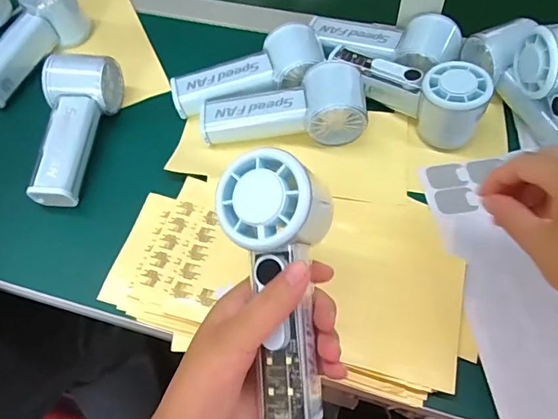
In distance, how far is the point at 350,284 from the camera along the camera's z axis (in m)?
0.365

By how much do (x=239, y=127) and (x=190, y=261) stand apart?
0.134 metres

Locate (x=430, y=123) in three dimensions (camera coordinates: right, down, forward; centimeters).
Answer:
(13.8, -7.8, 42.4)

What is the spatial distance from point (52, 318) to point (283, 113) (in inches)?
15.57

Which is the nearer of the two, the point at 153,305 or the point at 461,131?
the point at 153,305

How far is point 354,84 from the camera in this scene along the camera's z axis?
1.419ft

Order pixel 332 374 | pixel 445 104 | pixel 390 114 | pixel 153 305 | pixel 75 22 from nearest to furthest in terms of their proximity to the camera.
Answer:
pixel 332 374
pixel 153 305
pixel 445 104
pixel 390 114
pixel 75 22

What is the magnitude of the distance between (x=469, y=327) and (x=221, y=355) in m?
0.203

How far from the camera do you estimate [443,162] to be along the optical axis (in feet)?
1.405

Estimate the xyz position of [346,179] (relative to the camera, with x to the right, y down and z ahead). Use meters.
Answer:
(0.061, -0.027, 0.418)

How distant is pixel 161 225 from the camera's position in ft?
1.304

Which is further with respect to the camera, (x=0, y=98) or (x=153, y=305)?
(x=0, y=98)

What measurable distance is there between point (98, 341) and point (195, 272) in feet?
1.117

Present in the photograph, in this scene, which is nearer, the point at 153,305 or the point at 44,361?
the point at 153,305

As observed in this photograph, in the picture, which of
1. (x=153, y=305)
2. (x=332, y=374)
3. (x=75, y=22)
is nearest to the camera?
(x=332, y=374)

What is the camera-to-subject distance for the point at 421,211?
1.308 feet

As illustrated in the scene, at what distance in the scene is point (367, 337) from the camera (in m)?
0.341

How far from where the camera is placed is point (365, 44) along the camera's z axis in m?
0.465

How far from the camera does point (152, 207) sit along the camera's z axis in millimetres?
411

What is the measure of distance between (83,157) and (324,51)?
254 millimetres

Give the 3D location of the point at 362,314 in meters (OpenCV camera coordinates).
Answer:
(0.063, 0.080, 0.351)

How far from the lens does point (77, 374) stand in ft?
2.013

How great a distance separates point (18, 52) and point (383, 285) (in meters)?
0.433
